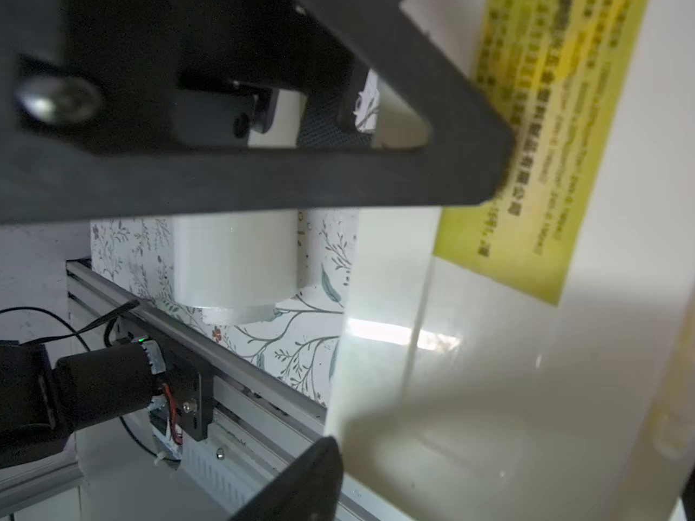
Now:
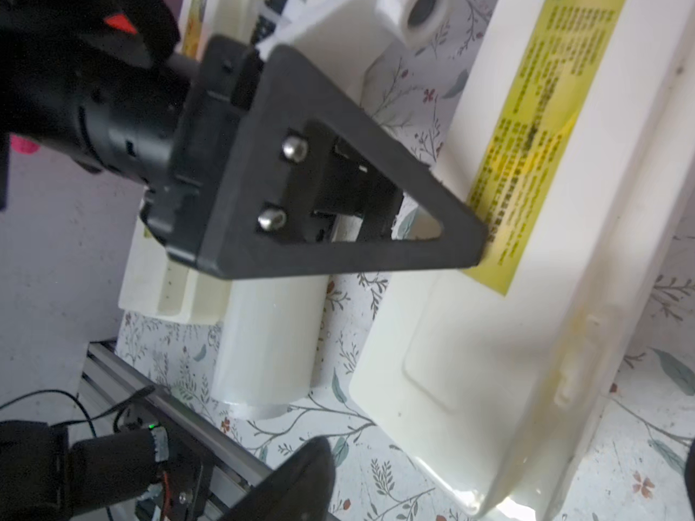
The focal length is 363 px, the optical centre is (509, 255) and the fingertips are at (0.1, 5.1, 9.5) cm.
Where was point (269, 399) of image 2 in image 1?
[248, 301]
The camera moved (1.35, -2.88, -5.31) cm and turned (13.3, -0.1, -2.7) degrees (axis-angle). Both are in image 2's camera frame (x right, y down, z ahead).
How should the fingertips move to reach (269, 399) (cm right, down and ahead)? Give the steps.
Same point in image 1: (248, 301)
Lens distortion: small
With the camera's turn undone = (248, 301) rotated by (-13.3, 0.1, 2.7) degrees = (231, 377)
Disparity in x = 231 - 269 = -38 px
Pixels from centre = 231 - 509 = -278 px
Depth = (focal length * move right - pixels from centre * move ahead) / disparity = (363 * 1.35 - (-278) * (-5.31)) / (-38) = (490.05 - 1476.18) / (-38) = -986.13 / (-38) = 26.0 cm
Right of the camera: about -17.2 cm
Down from the camera: about 9.7 cm
From the fingertips = (right, down, depth) - fingertips = (-17.2, 9.7, 26.0) - (0.1, 5.1, 9.5) = (-17.3, 4.6, 16.5) cm
Would the fingertips close on that exact spot? no
